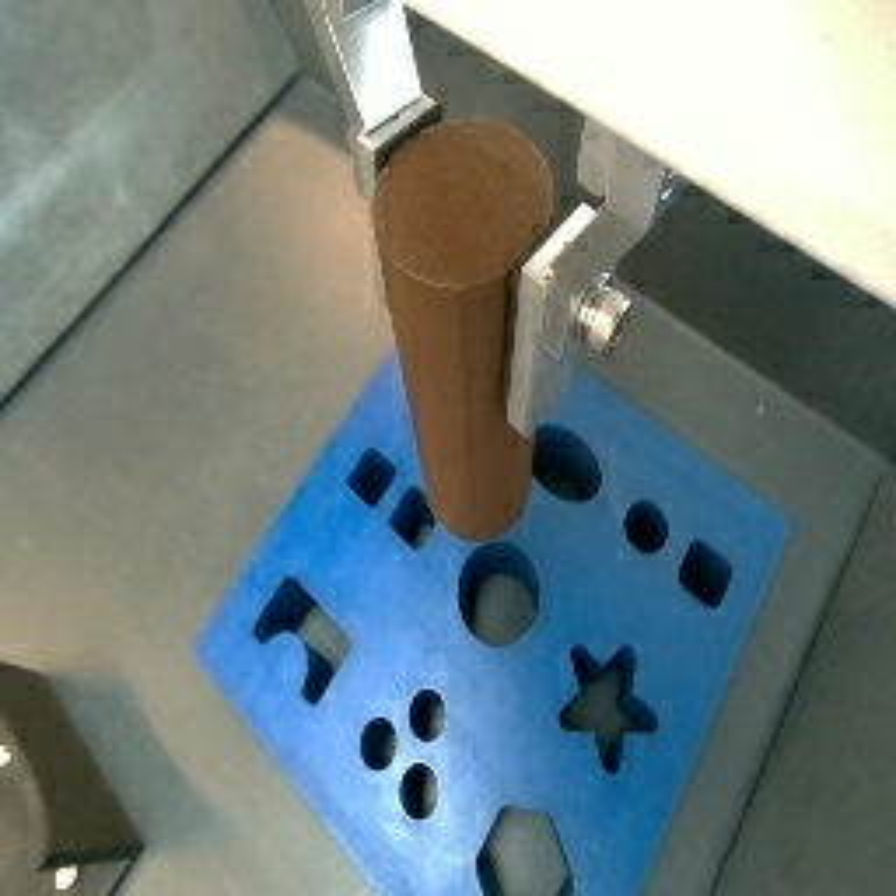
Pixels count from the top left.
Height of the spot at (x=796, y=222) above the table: 277 mm
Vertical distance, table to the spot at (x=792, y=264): 77 mm
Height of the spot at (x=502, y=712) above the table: 49 mm
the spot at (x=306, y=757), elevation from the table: 50 mm
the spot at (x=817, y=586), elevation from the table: 0 mm
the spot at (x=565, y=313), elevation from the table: 244 mm
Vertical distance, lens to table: 331 mm
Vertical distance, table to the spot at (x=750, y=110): 284 mm
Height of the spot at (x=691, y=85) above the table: 283 mm
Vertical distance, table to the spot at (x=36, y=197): 61 mm
